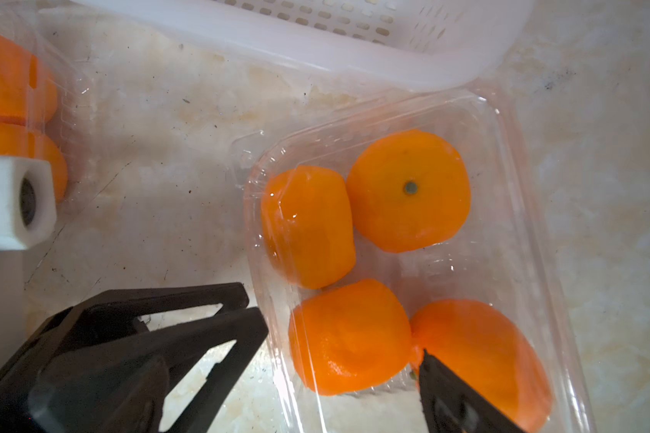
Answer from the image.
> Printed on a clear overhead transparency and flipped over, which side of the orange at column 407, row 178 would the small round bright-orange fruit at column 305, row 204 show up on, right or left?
right
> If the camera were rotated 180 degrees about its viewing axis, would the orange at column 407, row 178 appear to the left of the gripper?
yes
